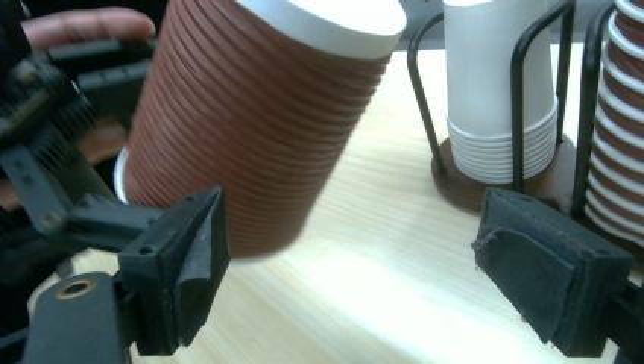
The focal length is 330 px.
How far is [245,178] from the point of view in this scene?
0.12 meters

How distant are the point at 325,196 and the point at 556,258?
279mm

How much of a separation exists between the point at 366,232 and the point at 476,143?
0.11 meters

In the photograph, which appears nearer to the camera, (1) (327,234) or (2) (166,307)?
(2) (166,307)

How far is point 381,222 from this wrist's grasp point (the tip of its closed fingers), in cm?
18.5

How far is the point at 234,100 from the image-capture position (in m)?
0.10

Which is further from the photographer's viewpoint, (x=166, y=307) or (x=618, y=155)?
(x=618, y=155)

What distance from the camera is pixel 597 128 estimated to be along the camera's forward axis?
173mm

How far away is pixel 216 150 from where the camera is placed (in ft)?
0.36

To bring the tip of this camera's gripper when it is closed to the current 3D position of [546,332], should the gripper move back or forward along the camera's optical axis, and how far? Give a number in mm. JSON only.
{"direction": "back", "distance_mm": 42}

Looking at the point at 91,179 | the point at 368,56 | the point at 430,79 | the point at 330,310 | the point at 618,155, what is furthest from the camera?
the point at 430,79

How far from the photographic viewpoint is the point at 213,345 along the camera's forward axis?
268 millimetres

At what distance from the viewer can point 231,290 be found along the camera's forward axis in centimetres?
30.2

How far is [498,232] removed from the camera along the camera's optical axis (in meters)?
0.08

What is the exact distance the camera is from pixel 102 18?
182 mm

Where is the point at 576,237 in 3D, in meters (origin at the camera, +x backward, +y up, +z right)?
(-0.066, -0.011, 0.052)

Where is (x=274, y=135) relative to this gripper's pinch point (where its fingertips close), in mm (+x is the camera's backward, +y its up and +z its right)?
(4, 22, -24)

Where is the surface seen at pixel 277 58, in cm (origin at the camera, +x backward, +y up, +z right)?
(-9.4, 3.5, -1.3)

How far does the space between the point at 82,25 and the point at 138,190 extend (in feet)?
0.39

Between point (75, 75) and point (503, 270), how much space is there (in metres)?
0.21

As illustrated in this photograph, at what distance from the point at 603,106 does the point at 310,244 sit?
227 mm

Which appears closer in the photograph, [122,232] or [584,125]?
[122,232]

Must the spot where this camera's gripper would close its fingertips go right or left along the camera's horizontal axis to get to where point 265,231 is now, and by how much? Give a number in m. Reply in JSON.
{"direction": "left", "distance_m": 0.032}

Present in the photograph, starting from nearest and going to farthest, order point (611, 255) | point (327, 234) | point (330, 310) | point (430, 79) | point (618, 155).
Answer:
point (611, 255) < point (618, 155) < point (330, 310) < point (327, 234) < point (430, 79)

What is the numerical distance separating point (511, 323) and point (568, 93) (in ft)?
0.77

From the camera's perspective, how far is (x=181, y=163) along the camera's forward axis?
116 millimetres

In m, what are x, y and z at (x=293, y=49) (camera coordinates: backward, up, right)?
(-0.093, 0.037, -0.008)
